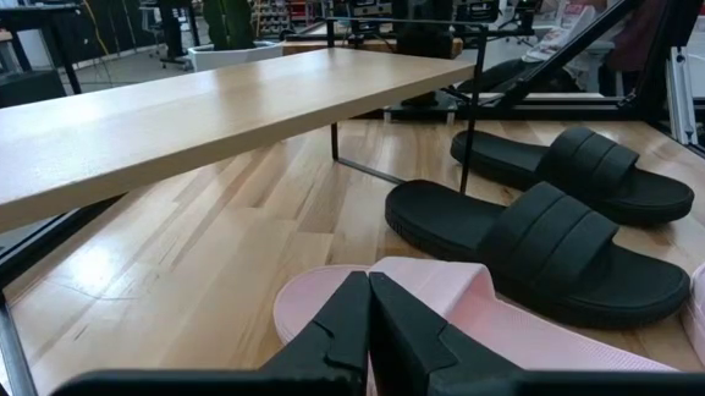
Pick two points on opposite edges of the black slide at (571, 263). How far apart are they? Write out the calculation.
Actual size ≈ 23.3 cm
Edge pixels: (418, 181), (666, 315)
Apparent size = √((666 - 418)² + (315 - 181)²) = 282 px
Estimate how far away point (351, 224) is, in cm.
41.0
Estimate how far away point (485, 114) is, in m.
0.691
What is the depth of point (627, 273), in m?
0.284
